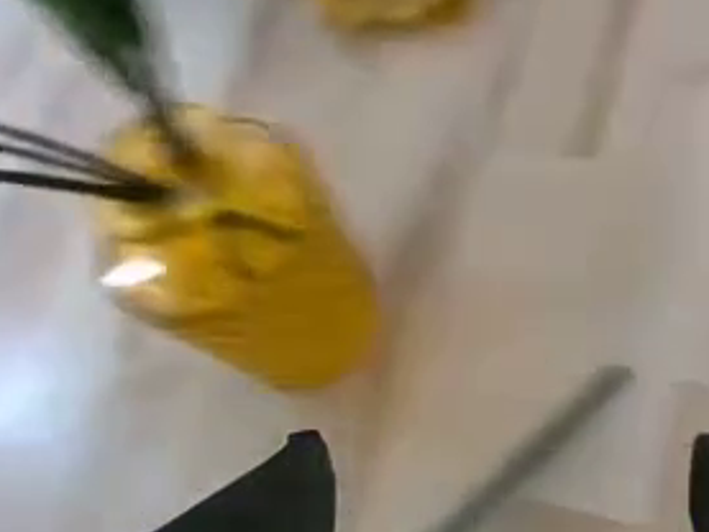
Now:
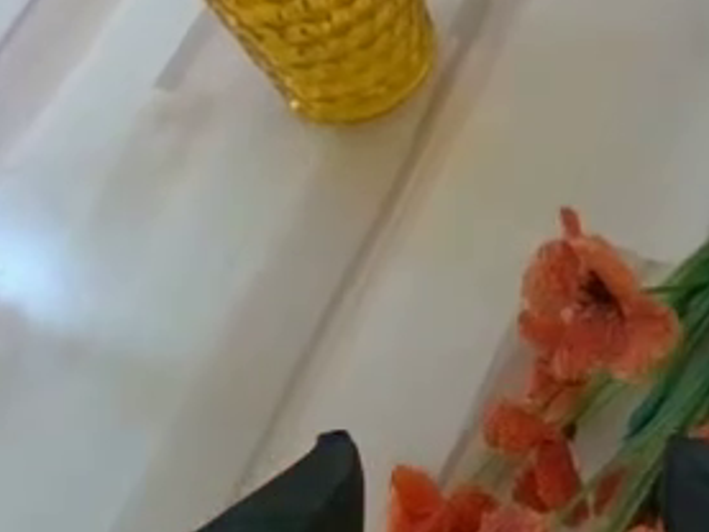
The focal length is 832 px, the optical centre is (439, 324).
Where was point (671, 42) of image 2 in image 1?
[597, 277]
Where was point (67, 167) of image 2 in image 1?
[43, 444]
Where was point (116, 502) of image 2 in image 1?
out of view
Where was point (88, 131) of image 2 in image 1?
[58, 403]
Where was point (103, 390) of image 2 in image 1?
out of view
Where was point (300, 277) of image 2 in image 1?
out of view
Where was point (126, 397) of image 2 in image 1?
out of view
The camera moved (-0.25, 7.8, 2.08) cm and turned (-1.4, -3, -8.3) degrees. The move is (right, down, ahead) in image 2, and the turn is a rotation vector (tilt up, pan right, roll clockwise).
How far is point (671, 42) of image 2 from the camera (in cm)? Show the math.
In image 1: (597, 277)
Lens distortion: small
Without the rotation = (597, 277) rotated by (1.4, 3, 8.3) degrees = (649, 283)
Disparity in y = 283 − 42 = 241 px
Pixels from centre = 283 − 324 = -41 px
Depth = (focal length × move down − pixels from centre × move ahead) / disparity = (832 × 7.8 − (-41) × 2.08) / 241 = (6489.6 − (-85.28)) / 241 = 6574.88 / 241 = 27.3 cm
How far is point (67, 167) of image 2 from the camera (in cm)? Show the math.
In image 1: (43, 444)
Lens distortion: small
Without the rotation = (43, 444) rotated by (1.4, 3, 8.3) degrees = (85, 367)
Disparity in y = 367 − 167 = 200 px
Pixels from centre = 367 − 324 = 43 px
Depth = (focal length × move down − pixels from centre × move ahead) / disparity = (832 × 7.8 − 43 × 2.08) / 200 = (6489.6 − 89.44) / 200 = 6400.16 / 200 = 32.0 cm
